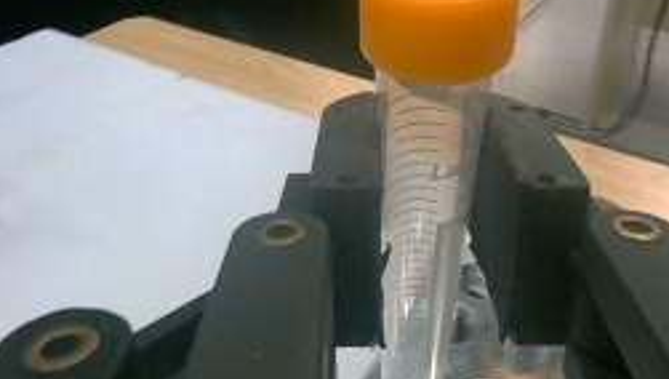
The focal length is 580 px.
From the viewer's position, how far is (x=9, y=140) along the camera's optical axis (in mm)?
447

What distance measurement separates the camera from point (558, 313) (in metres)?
0.080

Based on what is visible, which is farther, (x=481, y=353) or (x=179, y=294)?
(x=179, y=294)

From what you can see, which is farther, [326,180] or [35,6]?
[35,6]

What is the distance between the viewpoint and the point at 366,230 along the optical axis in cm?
7.5

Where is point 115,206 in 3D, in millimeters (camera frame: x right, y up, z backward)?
(-137, -10, -379)

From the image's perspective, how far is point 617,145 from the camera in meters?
1.521

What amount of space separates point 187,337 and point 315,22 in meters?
1.511

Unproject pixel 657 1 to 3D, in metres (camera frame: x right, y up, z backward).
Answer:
(0.755, 0.439, -1.268)

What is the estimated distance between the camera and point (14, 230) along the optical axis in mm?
368

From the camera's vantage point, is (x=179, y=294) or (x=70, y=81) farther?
(x=70, y=81)

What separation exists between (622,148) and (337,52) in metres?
0.826

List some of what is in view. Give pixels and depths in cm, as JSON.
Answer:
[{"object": "orange-capped tube", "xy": [425, 190], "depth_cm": 8.0}]

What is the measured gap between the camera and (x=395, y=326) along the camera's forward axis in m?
0.104

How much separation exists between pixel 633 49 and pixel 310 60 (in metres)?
0.842

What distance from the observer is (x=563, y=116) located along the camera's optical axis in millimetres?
1676

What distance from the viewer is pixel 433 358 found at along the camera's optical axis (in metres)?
0.111

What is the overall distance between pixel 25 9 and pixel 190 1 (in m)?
0.474
